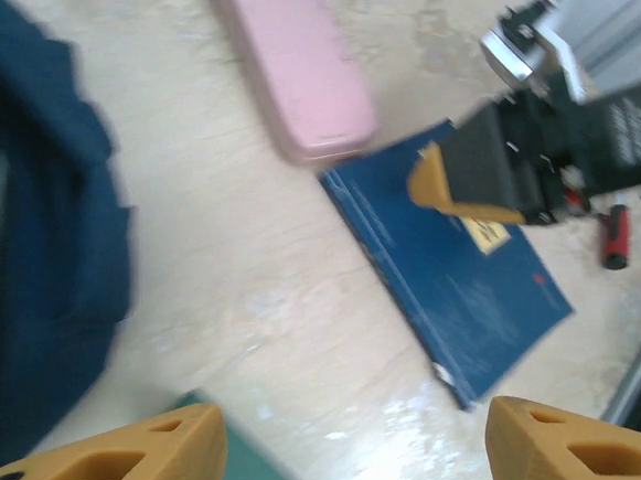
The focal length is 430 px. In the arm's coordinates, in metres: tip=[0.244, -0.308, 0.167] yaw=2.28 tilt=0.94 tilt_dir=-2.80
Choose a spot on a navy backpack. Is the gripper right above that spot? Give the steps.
Navy backpack: at (56, 253)
Going straight down, the gripper lands at: (227, 436)
Error right in the image ≈ -0.084 m
Error up in the image ≈ 0.065 m
Image right, in the arm's axes = (cos(yaw), sin(yaw)) = (cos(2.28), sin(2.28)) = (-0.651, 0.759)
Image up, in the arm's axes = (-sin(yaw), cos(yaw)) = (-0.759, -0.651)
Move = error right × image right + error up × image up = -0.084 × (-0.651, 0.759) + 0.065 × (-0.759, -0.651) = (0.005, -0.106) m
Goal = tip + move = (0.244, -0.308) + (0.005, -0.106) = (0.249, -0.414) m
Length of the move = √(0.005² + (-0.106)²) = 0.106 m
Lined up (within 0.02 m)? 0.106 ≥ 0.02, so no
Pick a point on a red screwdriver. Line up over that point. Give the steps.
Red screwdriver: at (615, 238)
Going straight down, the gripper lands at: (227, 436)
Error right in the image ≈ 0.336 m
Error up in the image ≈ 0.175 m
Image right, in the arm's axes = (cos(yaw), sin(yaw)) = (cos(2.28), sin(2.28)) = (-0.651, 0.759)
Image up, in the arm's axes = (-sin(yaw), cos(yaw)) = (-0.759, -0.651)
Move = error right × image right + error up × image up = 0.336 × (-0.651, 0.759) + 0.175 × (-0.759, -0.651) = (-0.352, 0.141) m
Goal = tip + move = (0.244, -0.308) + (-0.352, 0.141) = (-0.108, -0.167) m
Length of the move = √((-0.352)² + 0.141²) = 0.379 m
Lined up before the move (within 0.02 m)? 0.379 ≥ 0.02, so no
